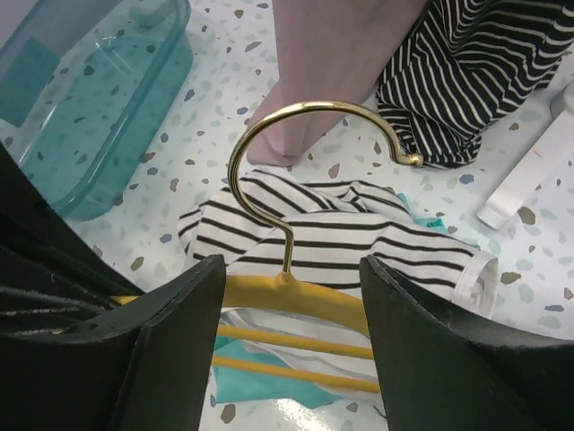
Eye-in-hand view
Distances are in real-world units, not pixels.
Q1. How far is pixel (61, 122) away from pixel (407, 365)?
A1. 60.8 cm

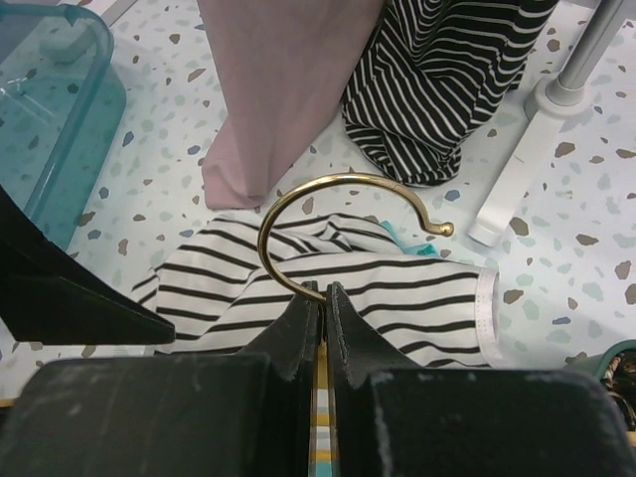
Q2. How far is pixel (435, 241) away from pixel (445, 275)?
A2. 12.1 cm

